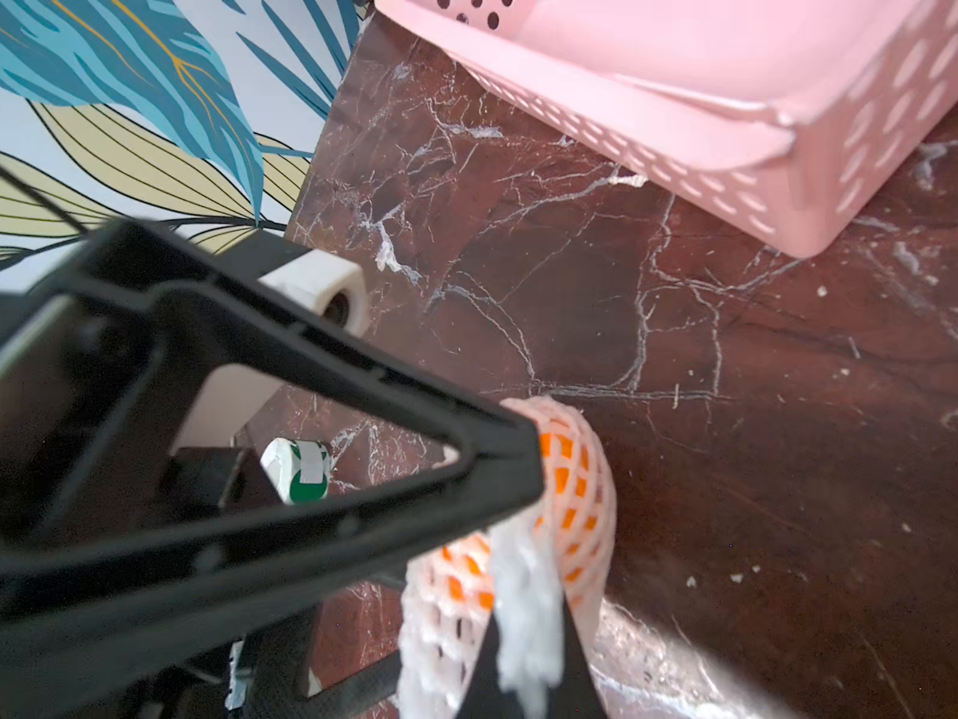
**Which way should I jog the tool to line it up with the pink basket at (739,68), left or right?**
Right

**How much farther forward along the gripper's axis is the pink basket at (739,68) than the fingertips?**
144 mm

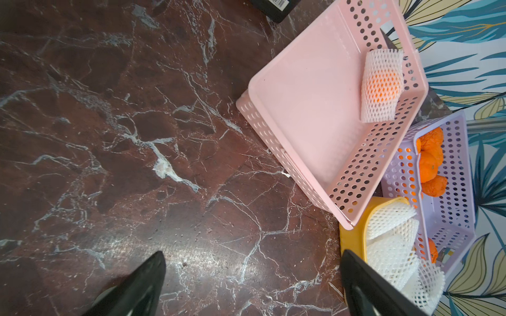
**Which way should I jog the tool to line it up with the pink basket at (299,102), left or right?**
Right

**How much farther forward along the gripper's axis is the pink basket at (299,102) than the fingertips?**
272 mm

